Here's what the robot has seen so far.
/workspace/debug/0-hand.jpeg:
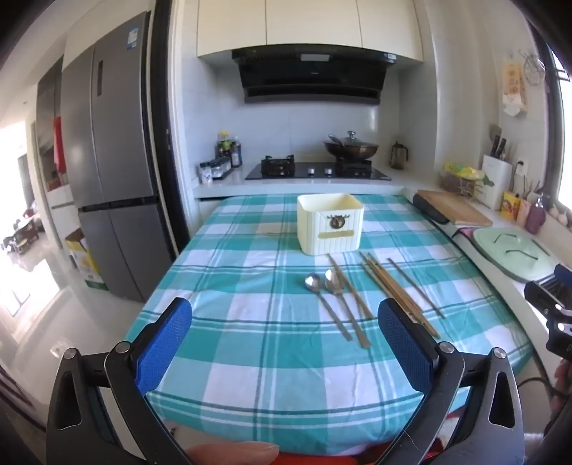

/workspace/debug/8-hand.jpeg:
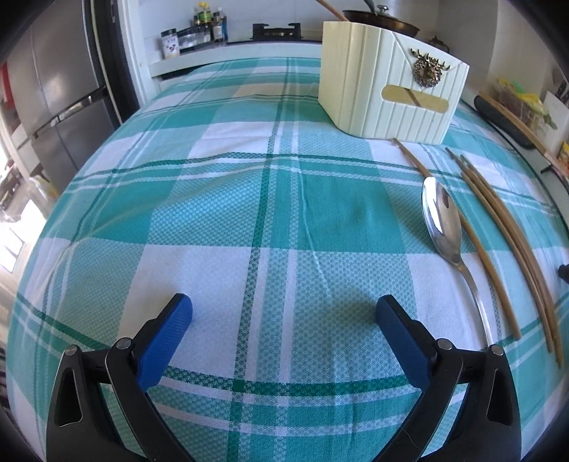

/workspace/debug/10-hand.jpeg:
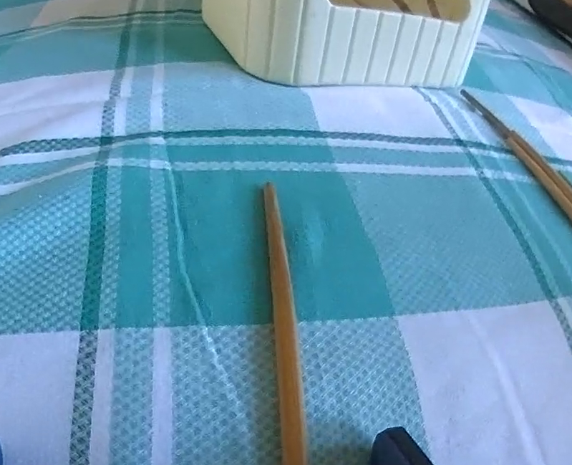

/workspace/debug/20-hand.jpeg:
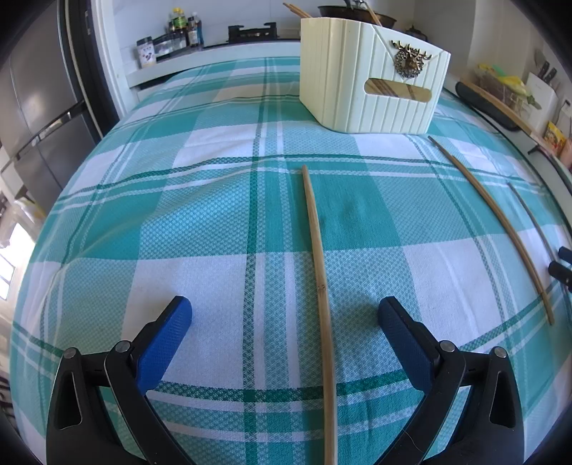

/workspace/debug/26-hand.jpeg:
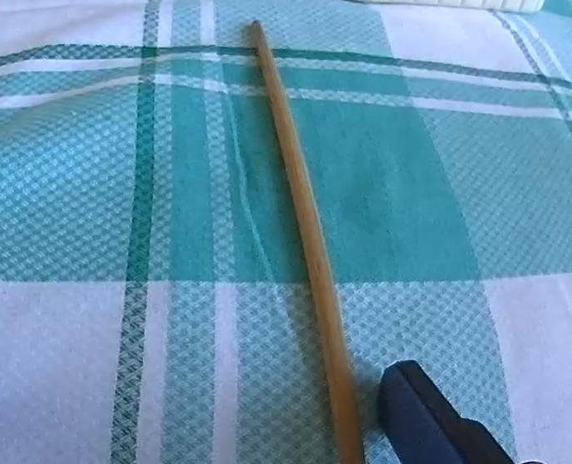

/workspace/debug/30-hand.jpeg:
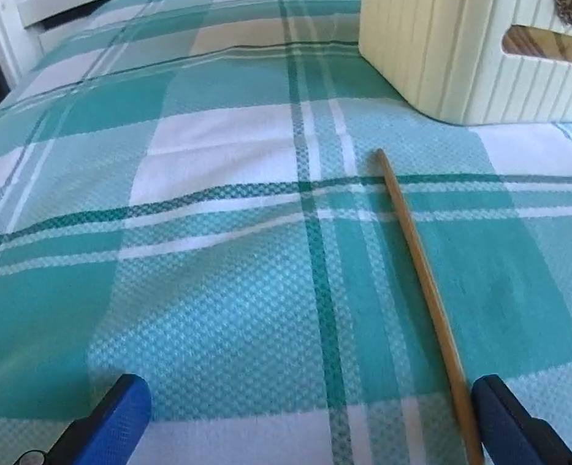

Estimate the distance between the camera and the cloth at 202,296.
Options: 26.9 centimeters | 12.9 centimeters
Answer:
12.9 centimeters
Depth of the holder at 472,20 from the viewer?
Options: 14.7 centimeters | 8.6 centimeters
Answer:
14.7 centimeters
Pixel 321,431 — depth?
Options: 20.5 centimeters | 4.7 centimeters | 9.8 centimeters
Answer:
9.8 centimeters
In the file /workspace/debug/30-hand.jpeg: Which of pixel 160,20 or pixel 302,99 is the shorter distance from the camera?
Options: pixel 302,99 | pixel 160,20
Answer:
pixel 302,99
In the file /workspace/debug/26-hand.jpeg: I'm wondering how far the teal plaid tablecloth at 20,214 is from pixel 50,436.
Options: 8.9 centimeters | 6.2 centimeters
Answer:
6.2 centimeters
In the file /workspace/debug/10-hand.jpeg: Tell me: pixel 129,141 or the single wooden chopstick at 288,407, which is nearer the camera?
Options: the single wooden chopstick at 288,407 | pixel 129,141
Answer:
the single wooden chopstick at 288,407
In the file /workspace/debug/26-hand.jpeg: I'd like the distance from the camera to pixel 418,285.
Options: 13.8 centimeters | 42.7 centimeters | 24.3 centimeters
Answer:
13.8 centimeters
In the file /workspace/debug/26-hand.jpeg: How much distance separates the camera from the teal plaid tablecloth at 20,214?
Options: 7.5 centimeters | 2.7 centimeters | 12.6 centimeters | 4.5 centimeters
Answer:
12.6 centimeters
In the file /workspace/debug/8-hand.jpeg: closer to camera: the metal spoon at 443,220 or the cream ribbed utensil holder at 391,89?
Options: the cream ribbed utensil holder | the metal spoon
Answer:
the metal spoon
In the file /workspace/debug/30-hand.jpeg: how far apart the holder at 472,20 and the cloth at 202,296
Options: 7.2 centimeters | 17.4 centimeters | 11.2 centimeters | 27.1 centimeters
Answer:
17.4 centimeters
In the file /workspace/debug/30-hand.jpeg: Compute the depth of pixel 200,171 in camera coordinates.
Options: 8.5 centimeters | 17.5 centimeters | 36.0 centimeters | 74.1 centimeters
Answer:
17.5 centimeters
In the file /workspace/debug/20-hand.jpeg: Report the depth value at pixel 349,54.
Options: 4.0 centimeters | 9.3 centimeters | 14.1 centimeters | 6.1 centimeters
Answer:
14.1 centimeters
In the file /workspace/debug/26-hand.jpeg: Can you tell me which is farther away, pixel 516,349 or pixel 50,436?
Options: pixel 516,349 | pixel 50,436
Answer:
pixel 516,349
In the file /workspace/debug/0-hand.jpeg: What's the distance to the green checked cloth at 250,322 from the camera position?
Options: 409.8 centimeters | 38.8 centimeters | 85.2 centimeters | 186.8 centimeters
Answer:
38.8 centimeters
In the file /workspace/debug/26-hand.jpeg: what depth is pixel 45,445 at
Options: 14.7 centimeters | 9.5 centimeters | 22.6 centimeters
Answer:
9.5 centimeters
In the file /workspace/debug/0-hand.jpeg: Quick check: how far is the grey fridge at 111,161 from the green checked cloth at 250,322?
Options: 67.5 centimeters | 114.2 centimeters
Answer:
114.2 centimeters
